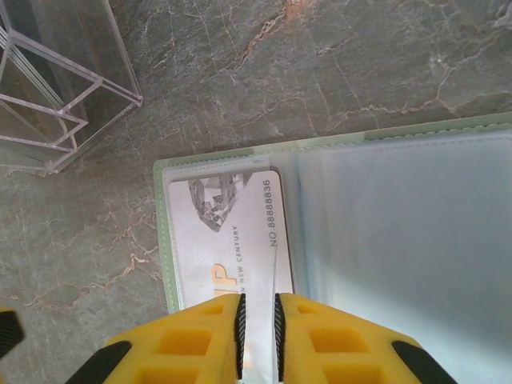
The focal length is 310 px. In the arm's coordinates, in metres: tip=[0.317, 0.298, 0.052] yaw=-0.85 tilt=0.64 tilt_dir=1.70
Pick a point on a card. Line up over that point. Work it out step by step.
Card: at (221, 232)
Going straight down, the gripper lands at: (295, 279)
Error right in the picture ≈ -0.032 m
Error up in the picture ≈ 0.014 m
Picture right, in the arm's axes = (cos(yaw), sin(yaw)) = (cos(-0.85), sin(-0.85)) = (0.660, -0.751)
Picture up, in the arm's axes = (-sin(yaw), cos(yaw)) = (0.751, 0.660)
Move = error right × picture right + error up × picture up = -0.032 × (0.660, -0.751) + 0.014 × (0.751, 0.660) = (-0.011, 0.033) m
Target = tip + move = (0.317, 0.298) + (-0.011, 0.033) = (0.306, 0.331) m
Distance to move = √((-0.011)² + 0.033²) = 0.035 m
Lined up already (within 0.02 m)? 0.035 ≥ 0.02, so no
